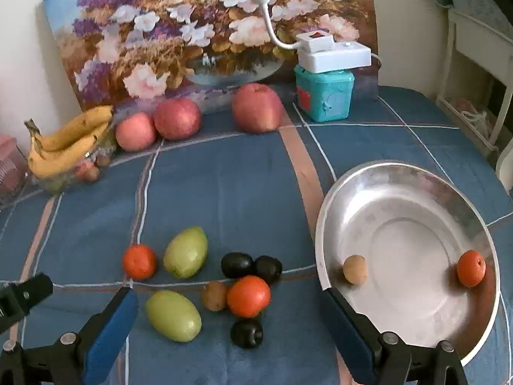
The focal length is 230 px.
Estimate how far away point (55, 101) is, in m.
0.385
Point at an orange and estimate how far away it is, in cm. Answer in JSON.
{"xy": [248, 297], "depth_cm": 17.6}
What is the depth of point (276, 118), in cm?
30.9
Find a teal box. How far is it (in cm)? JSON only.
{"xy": [323, 95], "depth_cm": 28.5}
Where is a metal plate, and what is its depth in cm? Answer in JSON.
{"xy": [393, 213], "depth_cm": 21.6}
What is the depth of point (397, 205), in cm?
22.0
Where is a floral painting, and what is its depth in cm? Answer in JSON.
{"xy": [210, 25], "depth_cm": 27.4}
